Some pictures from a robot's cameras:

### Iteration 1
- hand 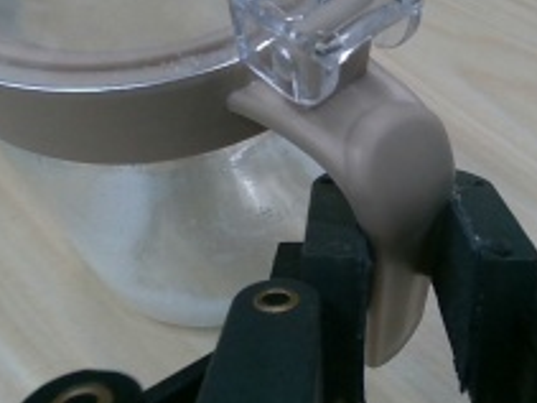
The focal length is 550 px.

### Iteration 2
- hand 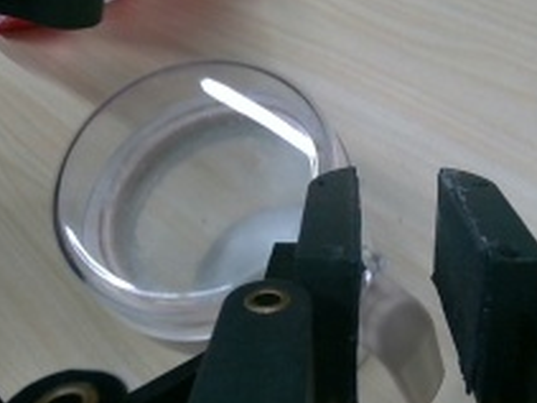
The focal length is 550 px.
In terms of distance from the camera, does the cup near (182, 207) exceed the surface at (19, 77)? No
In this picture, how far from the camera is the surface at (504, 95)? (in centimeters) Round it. 26
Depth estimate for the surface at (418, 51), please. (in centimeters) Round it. 28
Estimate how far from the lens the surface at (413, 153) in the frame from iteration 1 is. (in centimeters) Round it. 8
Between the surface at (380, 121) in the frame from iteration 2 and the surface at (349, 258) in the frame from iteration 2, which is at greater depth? surface at (380, 121) in the frame from iteration 2
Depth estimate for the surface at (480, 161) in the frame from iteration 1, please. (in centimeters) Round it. 17
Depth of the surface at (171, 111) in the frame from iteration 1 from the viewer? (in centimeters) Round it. 9
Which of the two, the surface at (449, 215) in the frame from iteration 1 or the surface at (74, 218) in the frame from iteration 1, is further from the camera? surface at (74, 218) in the frame from iteration 1
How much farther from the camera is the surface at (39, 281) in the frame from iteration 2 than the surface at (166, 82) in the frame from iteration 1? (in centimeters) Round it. 19
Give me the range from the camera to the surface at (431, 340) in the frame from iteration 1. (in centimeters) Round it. 14
